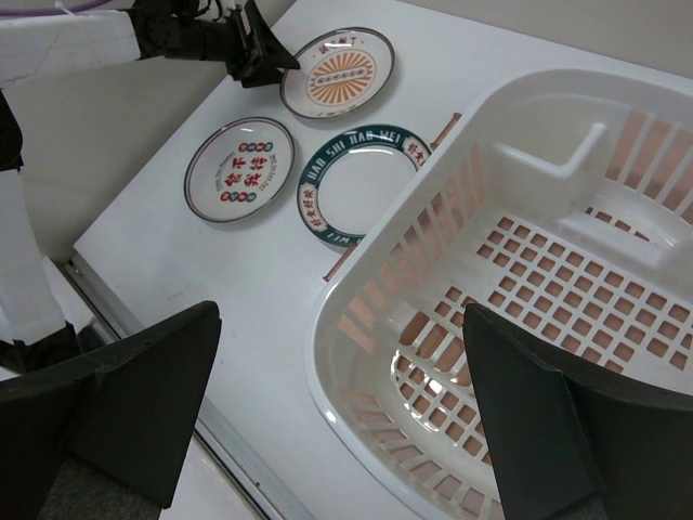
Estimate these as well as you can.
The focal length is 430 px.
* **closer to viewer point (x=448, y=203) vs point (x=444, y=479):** point (x=444, y=479)
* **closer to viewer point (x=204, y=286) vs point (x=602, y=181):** point (x=602, y=181)
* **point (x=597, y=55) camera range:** 23.0 inches
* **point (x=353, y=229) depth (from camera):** 22.8 inches
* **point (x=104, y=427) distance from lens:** 3.3 inches
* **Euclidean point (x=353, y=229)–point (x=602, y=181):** 12.0 inches
